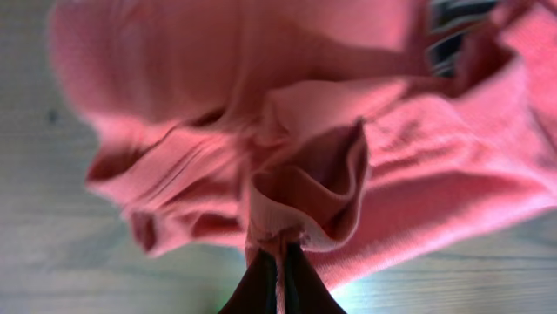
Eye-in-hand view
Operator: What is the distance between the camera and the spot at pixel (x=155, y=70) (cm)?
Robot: Approx. 11.8 cm
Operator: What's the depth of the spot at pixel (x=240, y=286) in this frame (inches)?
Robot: Approx. 2.6 in
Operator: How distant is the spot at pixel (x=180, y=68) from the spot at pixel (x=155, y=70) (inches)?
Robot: Approx. 0.4 in
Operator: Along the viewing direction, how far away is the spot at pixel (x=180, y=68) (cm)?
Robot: Approx. 11.9 cm
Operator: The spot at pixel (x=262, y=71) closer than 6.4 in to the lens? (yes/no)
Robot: Yes
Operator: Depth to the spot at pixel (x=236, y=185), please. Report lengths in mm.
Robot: Approx. 147 mm
